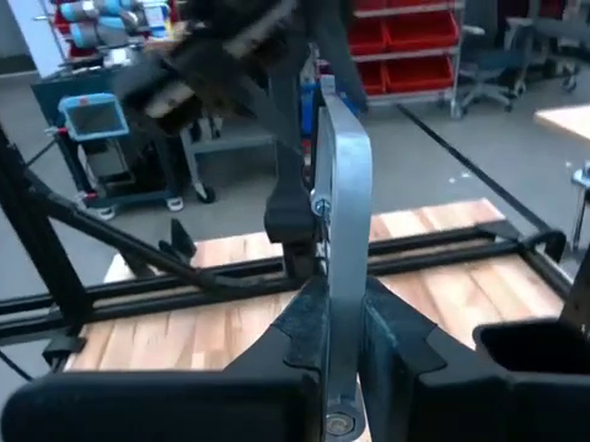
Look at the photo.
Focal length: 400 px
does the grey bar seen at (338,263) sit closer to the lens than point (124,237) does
Yes

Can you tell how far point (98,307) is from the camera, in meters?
0.646 m

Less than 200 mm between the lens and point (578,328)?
No

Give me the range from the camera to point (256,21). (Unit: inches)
9.2 in

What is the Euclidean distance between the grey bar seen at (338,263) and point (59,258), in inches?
23.5 in

